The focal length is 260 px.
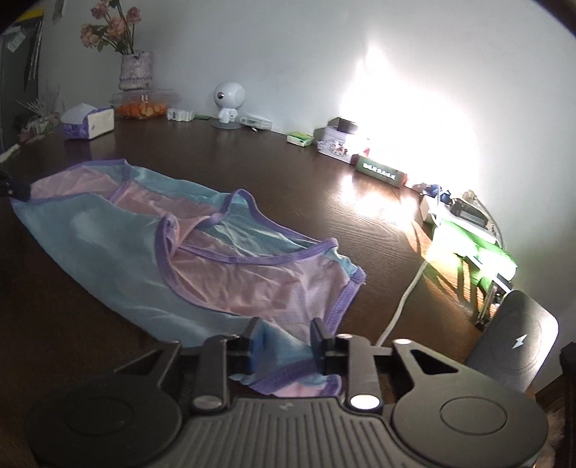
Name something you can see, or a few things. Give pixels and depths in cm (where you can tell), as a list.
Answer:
- garment (119, 252): 21.7 cm
- black charger (515, 338)
- white cable (400, 304)

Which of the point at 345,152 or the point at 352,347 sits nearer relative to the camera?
the point at 352,347

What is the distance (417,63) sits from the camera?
0.424m

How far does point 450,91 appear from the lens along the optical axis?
423 mm

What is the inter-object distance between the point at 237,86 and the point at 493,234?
68.1 cm

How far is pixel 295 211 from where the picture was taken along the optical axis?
351mm

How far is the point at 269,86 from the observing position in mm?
623

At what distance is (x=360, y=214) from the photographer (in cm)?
38.2

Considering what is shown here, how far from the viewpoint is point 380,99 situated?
51.8 centimetres

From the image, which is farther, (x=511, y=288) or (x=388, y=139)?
(x=388, y=139)

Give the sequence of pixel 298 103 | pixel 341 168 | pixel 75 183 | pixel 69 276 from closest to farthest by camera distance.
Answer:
pixel 69 276
pixel 75 183
pixel 341 168
pixel 298 103

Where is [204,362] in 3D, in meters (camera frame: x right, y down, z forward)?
(-0.025, 0.030, 0.073)

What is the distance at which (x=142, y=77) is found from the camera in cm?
71.5

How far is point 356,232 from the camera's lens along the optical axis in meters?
0.341

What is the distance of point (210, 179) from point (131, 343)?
0.288 m

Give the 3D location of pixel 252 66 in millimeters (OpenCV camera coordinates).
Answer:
(-98, -550, 607)

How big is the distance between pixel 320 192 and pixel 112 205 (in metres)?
0.303

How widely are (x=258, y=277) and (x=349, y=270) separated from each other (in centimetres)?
8.9
